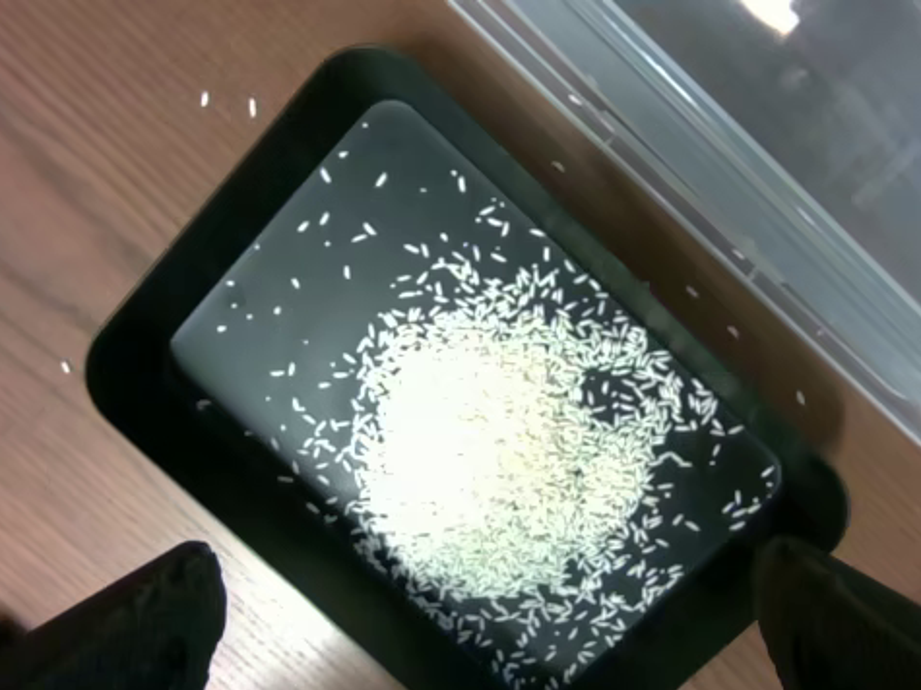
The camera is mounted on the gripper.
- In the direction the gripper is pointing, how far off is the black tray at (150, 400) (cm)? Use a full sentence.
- The approach-axis offset between the TCP and the black tray is 16.6 cm.
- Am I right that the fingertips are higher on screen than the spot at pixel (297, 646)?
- Yes.
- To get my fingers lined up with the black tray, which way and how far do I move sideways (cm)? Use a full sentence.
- The arm's lateral step to align the jaws with the black tray is 14.6 cm left.
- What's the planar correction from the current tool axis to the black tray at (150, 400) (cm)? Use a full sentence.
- The in-plane displacement from the gripper axis to the black tray at (150, 400) amounts to 14.6 cm left and 6.8 cm down.
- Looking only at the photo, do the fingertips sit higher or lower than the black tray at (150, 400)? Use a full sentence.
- The fingertips are lower in the photo.
